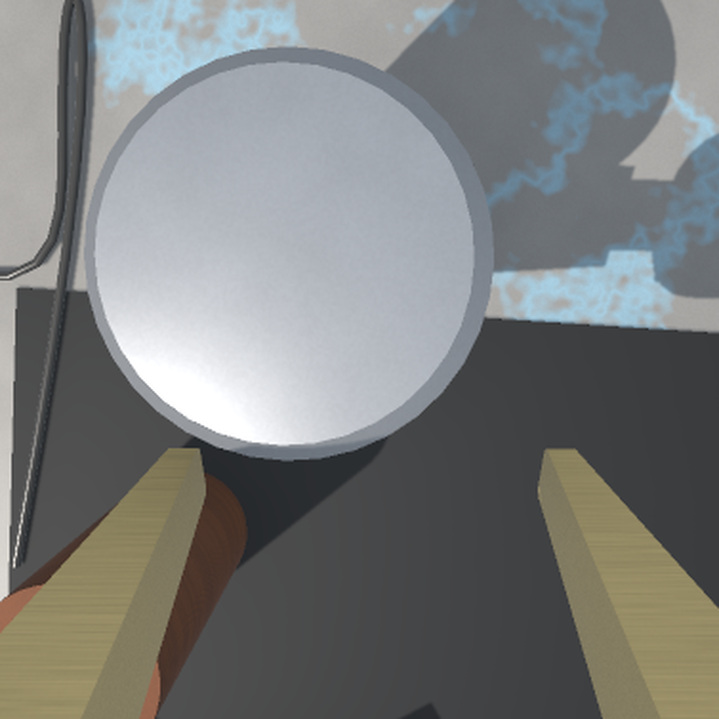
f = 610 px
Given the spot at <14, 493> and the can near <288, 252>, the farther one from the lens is the spot at <14, 493>.
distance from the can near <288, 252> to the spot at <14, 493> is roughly 18.6 cm
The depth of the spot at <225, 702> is 23.9 cm.
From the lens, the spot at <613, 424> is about 21.5 cm away.
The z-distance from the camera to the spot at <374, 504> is 22.5 cm.
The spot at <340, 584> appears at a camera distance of 23.0 cm.
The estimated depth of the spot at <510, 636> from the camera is 22.9 cm.
